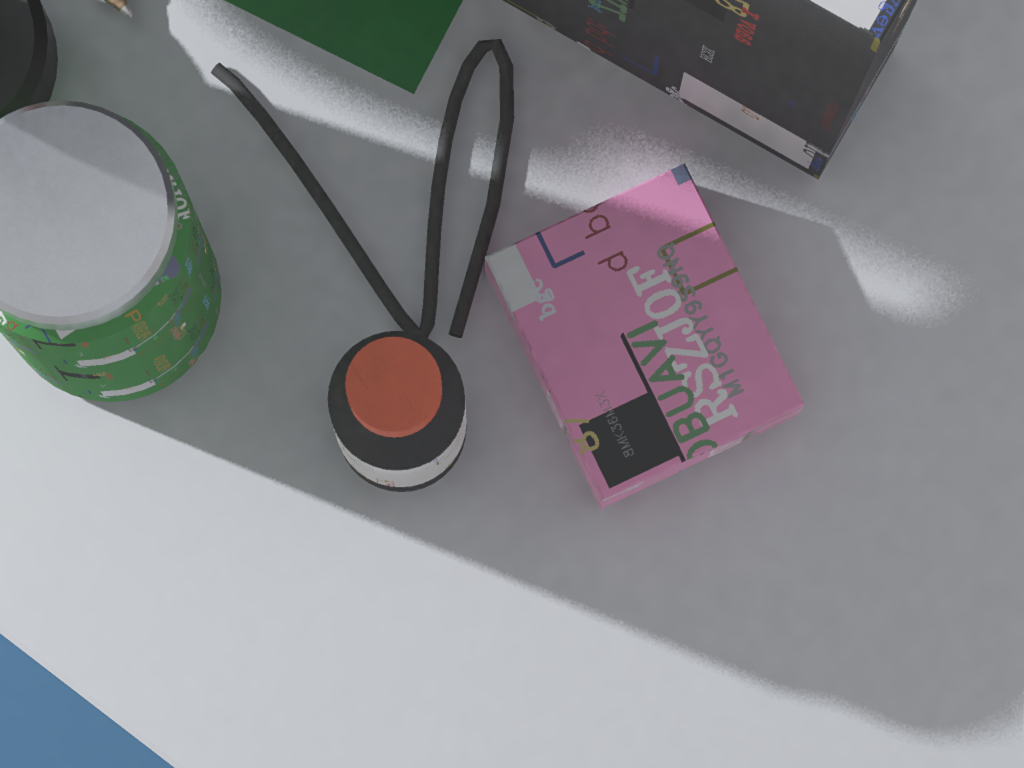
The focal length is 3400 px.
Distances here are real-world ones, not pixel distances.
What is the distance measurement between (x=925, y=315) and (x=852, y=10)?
0.671 ft

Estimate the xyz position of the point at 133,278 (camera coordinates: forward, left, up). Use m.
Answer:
(1.017, 0.113, 0.032)

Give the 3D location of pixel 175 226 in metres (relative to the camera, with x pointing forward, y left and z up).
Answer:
(1.027, 0.102, 0.048)

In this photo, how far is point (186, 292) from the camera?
1.069m

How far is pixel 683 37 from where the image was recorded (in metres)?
1.098

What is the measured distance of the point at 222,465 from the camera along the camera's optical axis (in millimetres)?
1159

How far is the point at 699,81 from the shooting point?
3.734 ft

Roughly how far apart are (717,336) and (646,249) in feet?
0.124

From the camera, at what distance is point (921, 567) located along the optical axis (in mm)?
1155

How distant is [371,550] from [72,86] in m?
0.192

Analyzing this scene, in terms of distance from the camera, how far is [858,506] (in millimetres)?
1158

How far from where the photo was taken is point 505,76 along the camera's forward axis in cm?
117.5

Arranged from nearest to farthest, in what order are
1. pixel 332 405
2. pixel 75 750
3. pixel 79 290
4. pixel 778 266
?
pixel 79 290 < pixel 332 405 < pixel 778 266 < pixel 75 750

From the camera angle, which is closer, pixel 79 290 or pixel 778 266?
pixel 79 290

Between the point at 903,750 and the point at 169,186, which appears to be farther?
the point at 903,750

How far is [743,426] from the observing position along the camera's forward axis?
1.133 m

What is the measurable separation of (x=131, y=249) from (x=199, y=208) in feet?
0.508
